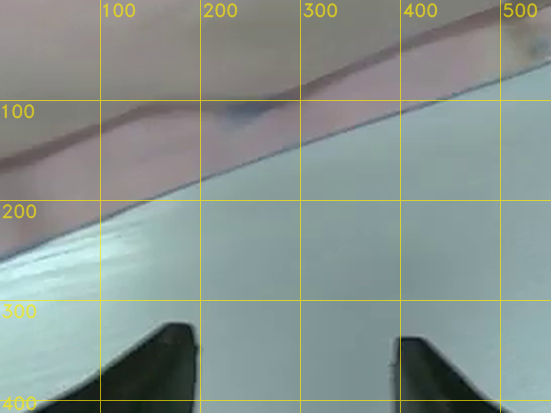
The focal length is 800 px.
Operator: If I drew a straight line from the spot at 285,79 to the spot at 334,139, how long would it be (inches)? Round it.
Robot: 1 inch
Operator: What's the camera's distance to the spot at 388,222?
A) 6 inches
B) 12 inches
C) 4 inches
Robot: B
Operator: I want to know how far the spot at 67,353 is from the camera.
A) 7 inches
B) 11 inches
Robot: B
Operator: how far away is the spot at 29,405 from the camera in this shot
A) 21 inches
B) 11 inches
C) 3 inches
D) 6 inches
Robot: B
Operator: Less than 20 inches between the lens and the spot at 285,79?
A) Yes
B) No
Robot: A
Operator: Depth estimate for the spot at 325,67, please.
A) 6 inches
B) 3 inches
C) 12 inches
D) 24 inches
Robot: C
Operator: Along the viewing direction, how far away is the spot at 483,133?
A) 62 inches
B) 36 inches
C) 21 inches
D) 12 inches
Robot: D
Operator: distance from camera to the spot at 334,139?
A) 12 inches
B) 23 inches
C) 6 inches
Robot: A
